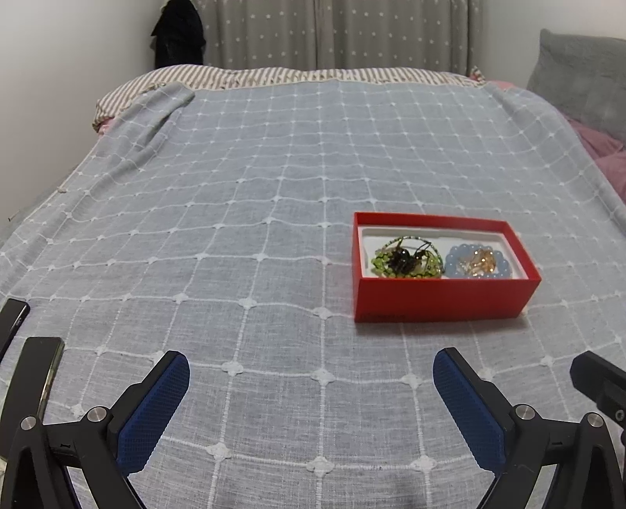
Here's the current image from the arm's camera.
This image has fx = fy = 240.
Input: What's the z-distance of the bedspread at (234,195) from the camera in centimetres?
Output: approximately 41.5 cm
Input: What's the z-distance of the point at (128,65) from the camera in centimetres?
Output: approximately 134.8 cm
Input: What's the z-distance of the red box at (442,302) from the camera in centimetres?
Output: approximately 21.6 cm
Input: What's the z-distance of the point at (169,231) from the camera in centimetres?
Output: approximately 34.8 cm
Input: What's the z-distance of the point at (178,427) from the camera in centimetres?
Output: approximately 16.1 cm
